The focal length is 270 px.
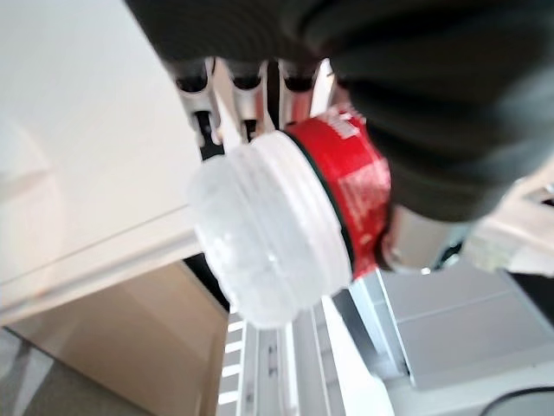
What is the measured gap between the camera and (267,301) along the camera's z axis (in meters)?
0.09

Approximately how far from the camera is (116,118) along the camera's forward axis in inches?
12.98

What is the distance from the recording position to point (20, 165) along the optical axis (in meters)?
0.36

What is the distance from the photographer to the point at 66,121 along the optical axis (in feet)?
1.08

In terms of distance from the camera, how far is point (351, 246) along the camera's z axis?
0.09 meters

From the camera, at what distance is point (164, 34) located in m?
0.07

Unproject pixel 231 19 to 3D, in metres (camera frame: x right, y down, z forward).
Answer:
(-0.012, -0.047, 0.062)

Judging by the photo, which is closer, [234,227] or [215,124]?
[234,227]

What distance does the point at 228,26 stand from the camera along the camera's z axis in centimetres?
6.5

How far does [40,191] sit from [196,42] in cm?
44.3

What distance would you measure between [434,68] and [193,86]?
106 millimetres

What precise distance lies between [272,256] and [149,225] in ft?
1.27

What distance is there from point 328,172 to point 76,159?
397 millimetres

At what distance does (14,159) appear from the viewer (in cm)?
35.4

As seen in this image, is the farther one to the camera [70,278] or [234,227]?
[70,278]

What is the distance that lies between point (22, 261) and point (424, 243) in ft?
1.99

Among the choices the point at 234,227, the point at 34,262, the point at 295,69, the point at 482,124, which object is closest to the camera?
the point at 482,124

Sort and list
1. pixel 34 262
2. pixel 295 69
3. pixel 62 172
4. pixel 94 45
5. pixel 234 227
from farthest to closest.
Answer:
1. pixel 34 262
2. pixel 62 172
3. pixel 94 45
4. pixel 295 69
5. pixel 234 227

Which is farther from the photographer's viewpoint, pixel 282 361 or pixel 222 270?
pixel 282 361

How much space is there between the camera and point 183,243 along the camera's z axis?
1.391 ft

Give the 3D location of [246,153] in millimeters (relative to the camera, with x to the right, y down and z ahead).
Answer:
(-13, -24, 94)

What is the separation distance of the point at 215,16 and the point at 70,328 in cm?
88.0

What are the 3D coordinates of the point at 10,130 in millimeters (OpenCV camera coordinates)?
(-336, -115, 332)
